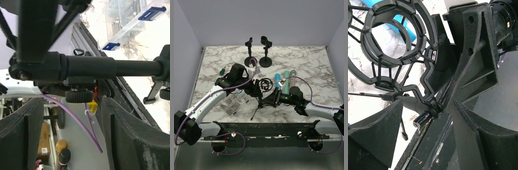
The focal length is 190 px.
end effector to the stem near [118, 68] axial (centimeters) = 2.5
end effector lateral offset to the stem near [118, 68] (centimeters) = right: 3.7
